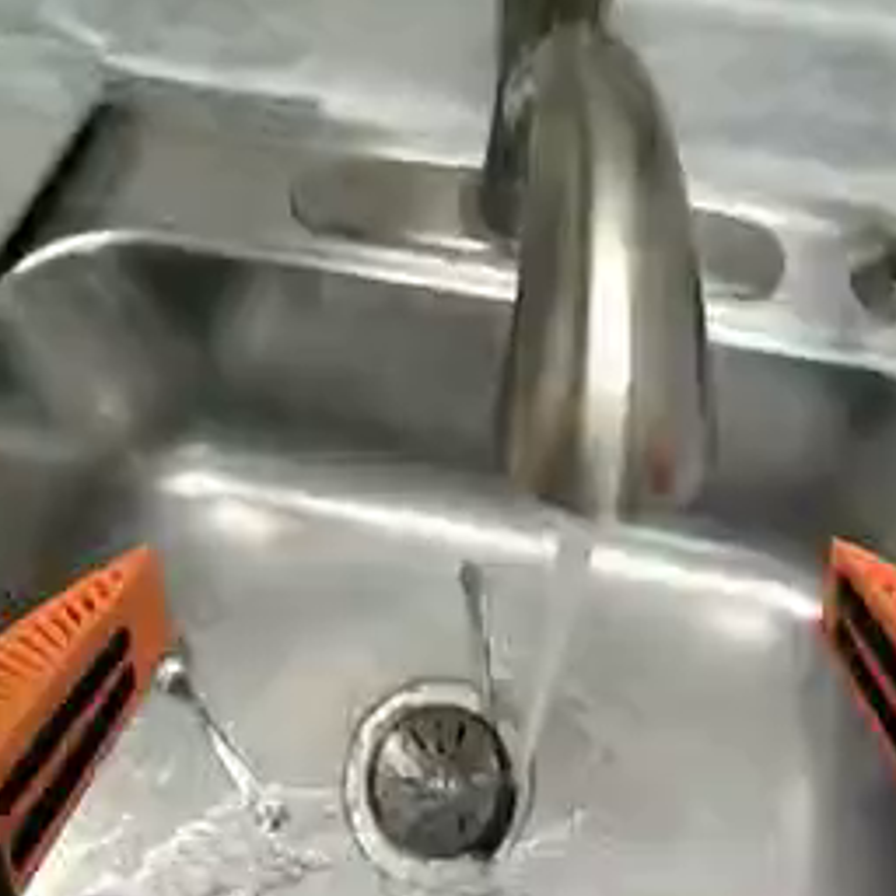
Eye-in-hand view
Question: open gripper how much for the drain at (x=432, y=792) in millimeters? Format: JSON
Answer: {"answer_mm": 100}

